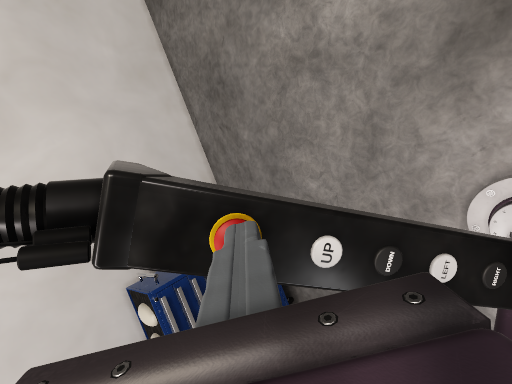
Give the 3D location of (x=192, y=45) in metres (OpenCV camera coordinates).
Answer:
(-0.484, -1.118, 2.033)

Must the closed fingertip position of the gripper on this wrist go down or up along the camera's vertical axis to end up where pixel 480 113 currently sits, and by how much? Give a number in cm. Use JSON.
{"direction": "up", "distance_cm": 32.5}

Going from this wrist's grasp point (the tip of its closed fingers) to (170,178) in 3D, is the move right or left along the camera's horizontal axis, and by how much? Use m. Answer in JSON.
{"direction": "left", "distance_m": 0.056}

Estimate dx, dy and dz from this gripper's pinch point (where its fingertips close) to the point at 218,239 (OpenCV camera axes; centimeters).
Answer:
(-1.8, 0.1, 0.0)

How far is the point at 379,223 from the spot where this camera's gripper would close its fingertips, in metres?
0.11

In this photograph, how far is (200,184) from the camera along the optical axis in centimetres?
19.8

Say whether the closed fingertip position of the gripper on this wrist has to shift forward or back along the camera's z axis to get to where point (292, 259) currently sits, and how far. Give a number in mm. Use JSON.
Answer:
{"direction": "forward", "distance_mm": 21}

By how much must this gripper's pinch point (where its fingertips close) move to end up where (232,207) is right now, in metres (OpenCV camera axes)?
(-0.009, -0.021, 0.008)

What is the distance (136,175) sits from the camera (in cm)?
17.7

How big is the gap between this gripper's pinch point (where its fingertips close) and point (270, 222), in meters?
0.03

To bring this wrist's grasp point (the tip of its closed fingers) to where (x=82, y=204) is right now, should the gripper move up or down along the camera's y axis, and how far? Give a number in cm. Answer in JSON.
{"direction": "up", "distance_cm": 2.3}

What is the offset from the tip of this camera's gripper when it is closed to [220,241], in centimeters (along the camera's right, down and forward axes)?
(-1.7, 0.2, 0.0)

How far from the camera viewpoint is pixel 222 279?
0.369 feet

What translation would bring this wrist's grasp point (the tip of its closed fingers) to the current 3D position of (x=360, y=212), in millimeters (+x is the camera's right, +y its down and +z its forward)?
(97, -15, 44)

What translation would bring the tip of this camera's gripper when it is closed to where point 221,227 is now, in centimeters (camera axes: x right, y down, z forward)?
(-1.6, -0.8, 0.1)

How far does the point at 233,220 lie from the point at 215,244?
2.1cm

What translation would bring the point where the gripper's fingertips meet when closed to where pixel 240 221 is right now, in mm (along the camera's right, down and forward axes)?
(-3, -12, 3)

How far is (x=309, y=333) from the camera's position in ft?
0.20
